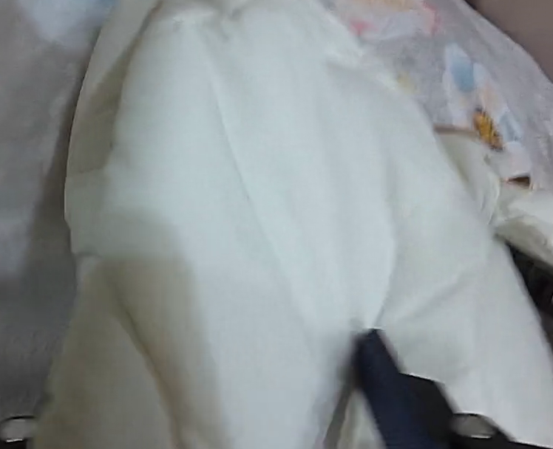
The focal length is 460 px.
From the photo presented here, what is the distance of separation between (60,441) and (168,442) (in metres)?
0.020

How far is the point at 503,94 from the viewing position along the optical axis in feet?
1.660

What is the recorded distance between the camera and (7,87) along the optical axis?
155 millimetres

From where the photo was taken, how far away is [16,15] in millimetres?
175

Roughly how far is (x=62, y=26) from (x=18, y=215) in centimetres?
11.0

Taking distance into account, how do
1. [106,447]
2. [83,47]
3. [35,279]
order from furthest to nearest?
[83,47]
[35,279]
[106,447]

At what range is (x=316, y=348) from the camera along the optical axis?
0.116 meters

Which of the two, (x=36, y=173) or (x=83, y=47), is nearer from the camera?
(x=36, y=173)

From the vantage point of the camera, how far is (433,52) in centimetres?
42.5

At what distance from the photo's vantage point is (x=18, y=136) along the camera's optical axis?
5.83 inches

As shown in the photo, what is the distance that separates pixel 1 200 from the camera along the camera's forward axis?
0.436 feet

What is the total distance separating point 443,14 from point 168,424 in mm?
528

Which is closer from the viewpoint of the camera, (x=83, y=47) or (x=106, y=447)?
(x=106, y=447)

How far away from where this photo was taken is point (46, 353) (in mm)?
120

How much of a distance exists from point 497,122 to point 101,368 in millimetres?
505

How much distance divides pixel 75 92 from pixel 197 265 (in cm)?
12.3

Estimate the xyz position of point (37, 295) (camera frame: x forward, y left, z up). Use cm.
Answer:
(12.7, 7.4, -2.2)

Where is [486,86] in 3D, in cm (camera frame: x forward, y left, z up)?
(47.2, -24.6, 15.9)

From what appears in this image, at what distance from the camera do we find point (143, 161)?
10.2cm

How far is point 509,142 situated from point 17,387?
1.719 feet

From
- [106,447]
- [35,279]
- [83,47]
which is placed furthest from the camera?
[83,47]

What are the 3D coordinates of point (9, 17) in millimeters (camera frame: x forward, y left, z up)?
(172, 125, 99)
